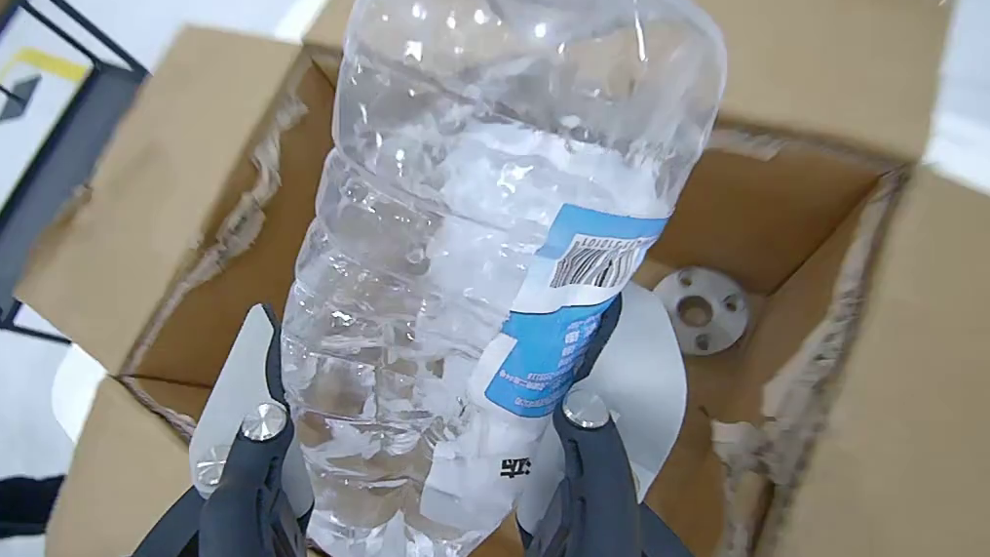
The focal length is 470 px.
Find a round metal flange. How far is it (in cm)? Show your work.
Location: (706, 305)
Edges: (687, 267), (726, 348)
Size in pixels = √((726 − 687)² + (348 − 267)²) = 90 px
Real size ≈ 5.8 cm
Distance from the camera = focal length × real size / size in pixels = 470 × 5.8 / 90 = 30.3 cm
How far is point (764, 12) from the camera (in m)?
0.18
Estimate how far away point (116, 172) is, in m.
0.31
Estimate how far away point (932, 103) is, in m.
0.15
